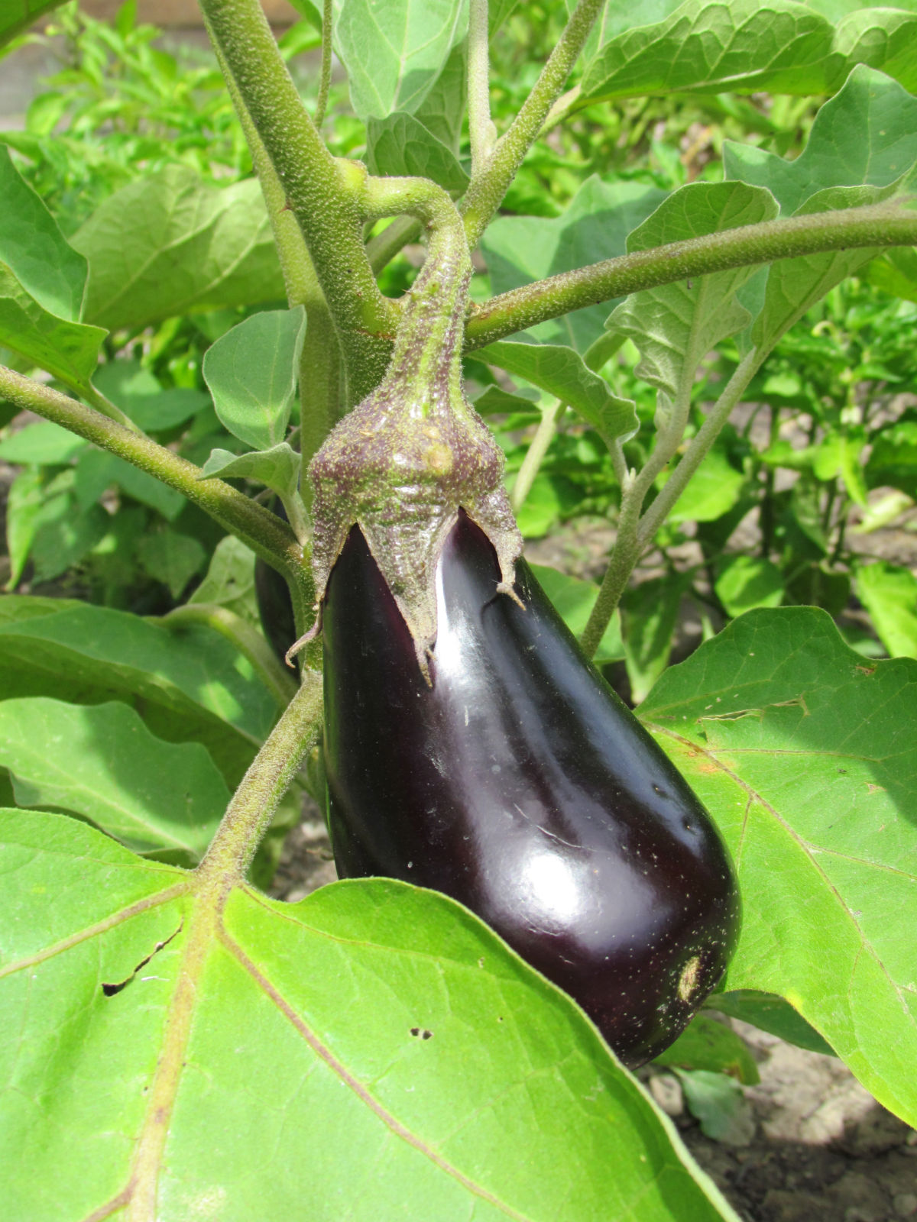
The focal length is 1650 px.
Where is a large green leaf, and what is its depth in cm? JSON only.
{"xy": [696, 299], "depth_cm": 46.9}
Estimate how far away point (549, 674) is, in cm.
40.3
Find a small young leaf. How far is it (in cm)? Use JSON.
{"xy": [566, 384], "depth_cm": 46.3}
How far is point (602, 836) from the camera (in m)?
0.395
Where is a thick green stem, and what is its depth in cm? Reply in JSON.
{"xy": [266, 786], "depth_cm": 43.6}
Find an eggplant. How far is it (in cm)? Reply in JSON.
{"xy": [523, 790], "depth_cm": 39.1}
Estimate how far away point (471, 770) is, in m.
0.391
